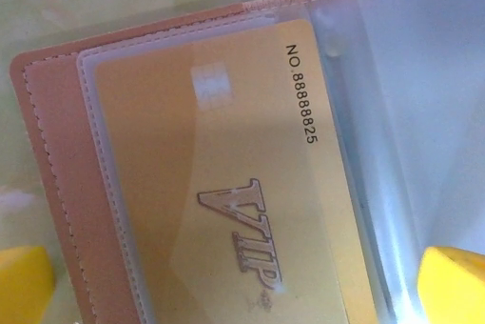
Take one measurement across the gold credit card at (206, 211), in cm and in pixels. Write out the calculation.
Real size ≈ 5.5 cm
Opposite edges: (130, 228), (346, 180)
Size in the image = √((346 - 130)² + (228 - 180)²) = 221 px
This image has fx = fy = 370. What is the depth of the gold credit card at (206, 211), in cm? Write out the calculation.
Distance = focal length × real size / size in the image = 370 × 5.5 / 221 = 9.2 cm
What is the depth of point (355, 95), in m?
0.10
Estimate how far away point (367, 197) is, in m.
0.10
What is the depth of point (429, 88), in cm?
10.1
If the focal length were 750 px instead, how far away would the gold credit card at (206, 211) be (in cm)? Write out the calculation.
Distance = focal length × real size / size in the image = 750 × 5.5 / 221 = 18.7 cm
